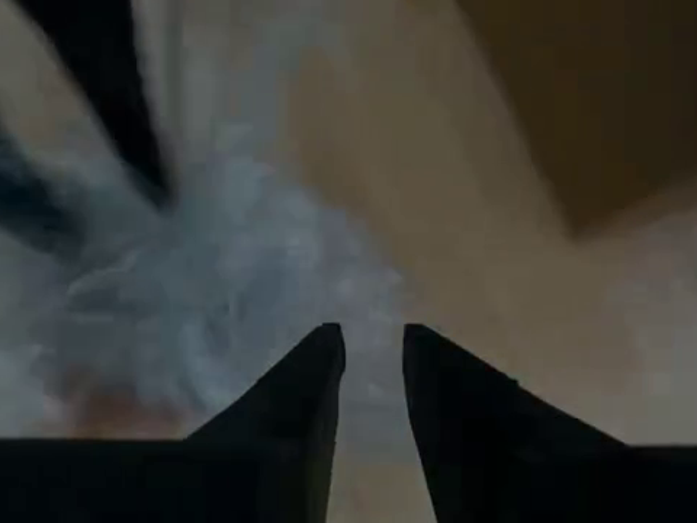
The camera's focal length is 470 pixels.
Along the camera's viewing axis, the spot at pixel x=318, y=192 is 11.1 inches out.
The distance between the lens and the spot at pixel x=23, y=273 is 9.9 inches.
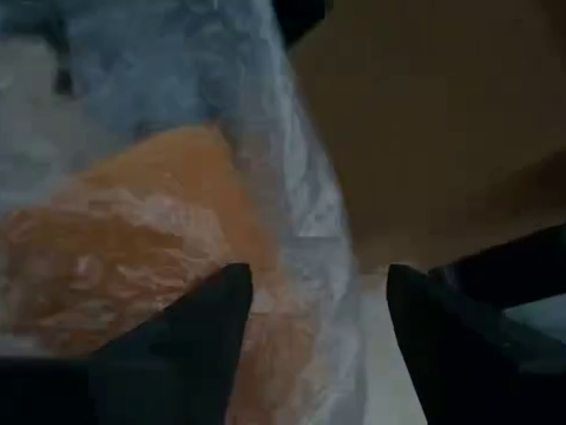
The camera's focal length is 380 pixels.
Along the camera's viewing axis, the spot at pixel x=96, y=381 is 1.3 inches out.
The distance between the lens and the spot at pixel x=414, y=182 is 12.9 inches.
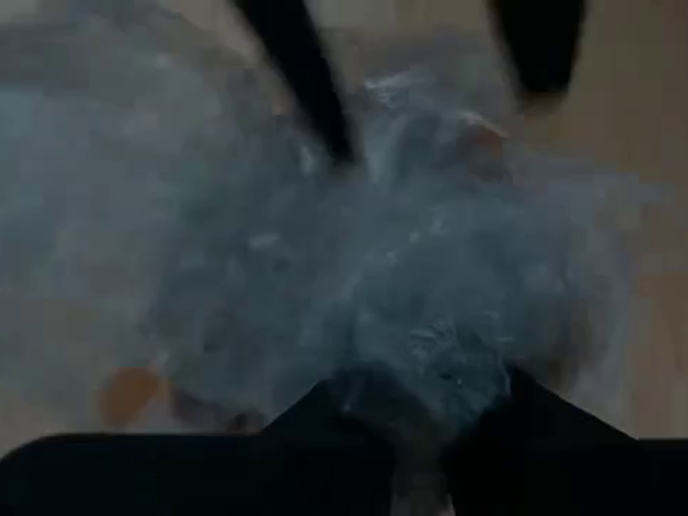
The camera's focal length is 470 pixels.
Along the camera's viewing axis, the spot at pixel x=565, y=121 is 7.9 inches out.
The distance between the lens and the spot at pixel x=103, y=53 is 8.4 inches.
